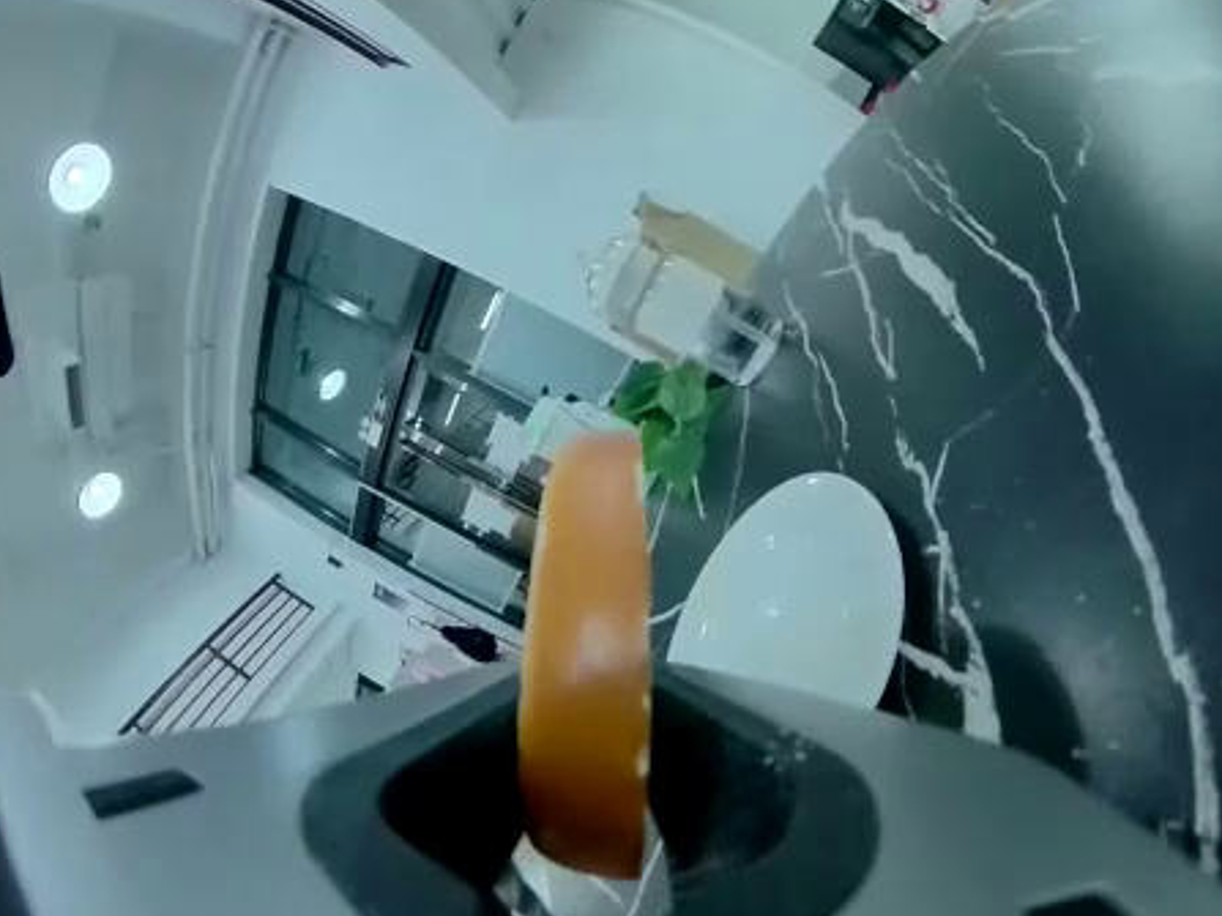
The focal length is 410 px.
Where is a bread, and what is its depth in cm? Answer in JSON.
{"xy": [591, 627], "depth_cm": 7.6}
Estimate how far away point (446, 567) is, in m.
4.51
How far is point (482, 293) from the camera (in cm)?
335.1
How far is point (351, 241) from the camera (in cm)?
327.4
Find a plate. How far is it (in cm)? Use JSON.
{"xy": [799, 589], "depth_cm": 16.3}
